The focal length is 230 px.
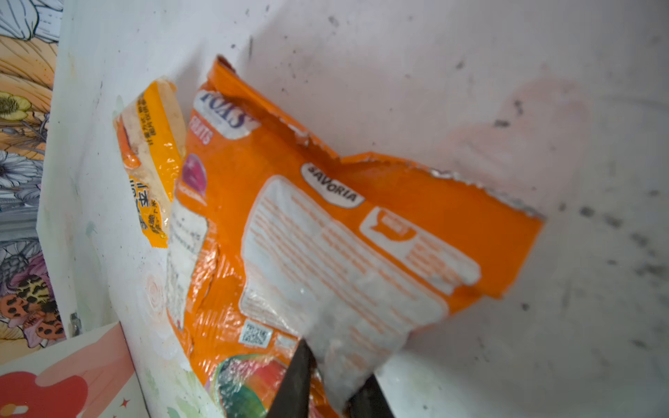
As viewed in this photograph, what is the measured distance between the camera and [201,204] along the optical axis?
0.092 m

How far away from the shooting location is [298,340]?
8.5cm

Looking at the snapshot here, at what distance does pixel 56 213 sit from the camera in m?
0.412

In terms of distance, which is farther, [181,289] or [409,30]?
[181,289]

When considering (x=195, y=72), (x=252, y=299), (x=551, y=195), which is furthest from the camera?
(x=195, y=72)

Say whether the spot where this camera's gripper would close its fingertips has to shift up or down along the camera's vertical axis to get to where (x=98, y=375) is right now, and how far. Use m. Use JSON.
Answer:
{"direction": "down", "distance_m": 0.103}

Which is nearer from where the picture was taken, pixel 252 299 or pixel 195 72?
pixel 252 299

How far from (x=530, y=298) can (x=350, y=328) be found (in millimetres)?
56

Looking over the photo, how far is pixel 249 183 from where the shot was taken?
77 mm

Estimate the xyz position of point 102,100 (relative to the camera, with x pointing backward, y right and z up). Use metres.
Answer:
(-0.234, -0.225, 0.113)

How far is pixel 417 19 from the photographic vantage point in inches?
3.05

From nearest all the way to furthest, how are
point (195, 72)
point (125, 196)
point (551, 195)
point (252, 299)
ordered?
point (551, 195), point (252, 299), point (195, 72), point (125, 196)

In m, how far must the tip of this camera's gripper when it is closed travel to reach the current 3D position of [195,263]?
0.065

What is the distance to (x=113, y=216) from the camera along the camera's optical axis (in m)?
0.258

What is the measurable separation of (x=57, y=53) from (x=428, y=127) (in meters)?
0.457

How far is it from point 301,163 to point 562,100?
0.073 meters

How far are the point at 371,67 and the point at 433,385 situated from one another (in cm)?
11.6

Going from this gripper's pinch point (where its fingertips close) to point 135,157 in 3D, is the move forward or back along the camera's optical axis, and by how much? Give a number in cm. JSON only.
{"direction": "forward", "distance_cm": 4.5}

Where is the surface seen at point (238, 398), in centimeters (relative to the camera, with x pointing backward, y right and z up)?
(-10.0, -3.8, -7.1)

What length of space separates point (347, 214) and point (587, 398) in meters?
0.085

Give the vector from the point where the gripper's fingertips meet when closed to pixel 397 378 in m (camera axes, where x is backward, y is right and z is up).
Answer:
(-0.005, 0.030, -0.012)

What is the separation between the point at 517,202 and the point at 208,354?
12.9 cm

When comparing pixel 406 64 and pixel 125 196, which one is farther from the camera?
pixel 125 196

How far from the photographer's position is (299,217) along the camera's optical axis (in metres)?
0.071

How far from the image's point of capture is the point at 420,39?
3.06 inches

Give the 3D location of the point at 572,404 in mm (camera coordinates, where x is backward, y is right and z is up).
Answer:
(-69, 73, -51)

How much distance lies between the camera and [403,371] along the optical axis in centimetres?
9.7
